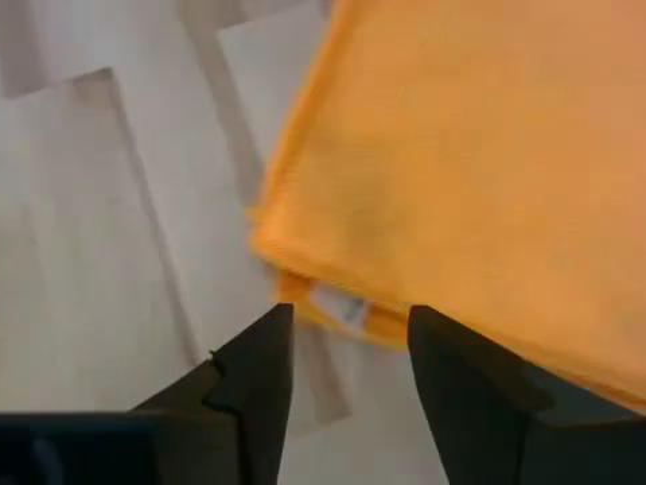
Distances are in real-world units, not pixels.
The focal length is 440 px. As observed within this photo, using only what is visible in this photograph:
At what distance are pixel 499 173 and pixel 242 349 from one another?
0.406 feet

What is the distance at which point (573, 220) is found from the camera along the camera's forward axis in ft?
0.519

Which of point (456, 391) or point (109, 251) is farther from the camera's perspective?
point (109, 251)

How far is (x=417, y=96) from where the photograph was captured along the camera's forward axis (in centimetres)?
16.7

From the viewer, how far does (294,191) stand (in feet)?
0.508

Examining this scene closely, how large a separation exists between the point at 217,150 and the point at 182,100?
0.025 m

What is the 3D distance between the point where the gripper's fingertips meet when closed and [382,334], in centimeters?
4.4

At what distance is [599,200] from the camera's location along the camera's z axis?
0.526 feet

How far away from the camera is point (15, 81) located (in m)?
0.168

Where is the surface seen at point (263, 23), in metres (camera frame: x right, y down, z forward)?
(-0.024, -0.088, 0.175)

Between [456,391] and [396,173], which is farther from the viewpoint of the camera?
[396,173]

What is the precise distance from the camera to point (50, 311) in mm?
150

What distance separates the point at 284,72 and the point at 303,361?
0.362 ft

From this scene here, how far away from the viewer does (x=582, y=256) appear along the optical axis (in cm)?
15.5

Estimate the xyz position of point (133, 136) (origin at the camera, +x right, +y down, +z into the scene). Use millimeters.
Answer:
(-72, -40, 164)

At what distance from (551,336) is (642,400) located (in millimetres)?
35

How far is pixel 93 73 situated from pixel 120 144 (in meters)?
0.033

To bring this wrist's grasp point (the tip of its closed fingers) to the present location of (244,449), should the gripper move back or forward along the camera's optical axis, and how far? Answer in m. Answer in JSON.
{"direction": "back", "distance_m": 0.050}

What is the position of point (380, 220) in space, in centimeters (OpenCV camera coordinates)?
(2.0, -0.8, 15.5)

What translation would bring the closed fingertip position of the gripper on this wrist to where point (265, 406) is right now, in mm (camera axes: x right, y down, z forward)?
(-17, 7, -38)

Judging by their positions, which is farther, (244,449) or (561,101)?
(561,101)

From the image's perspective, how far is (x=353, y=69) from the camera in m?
0.169

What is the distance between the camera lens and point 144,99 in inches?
6.60

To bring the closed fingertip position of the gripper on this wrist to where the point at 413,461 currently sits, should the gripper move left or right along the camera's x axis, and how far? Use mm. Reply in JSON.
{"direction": "right", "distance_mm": 22}

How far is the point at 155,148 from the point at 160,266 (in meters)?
0.045
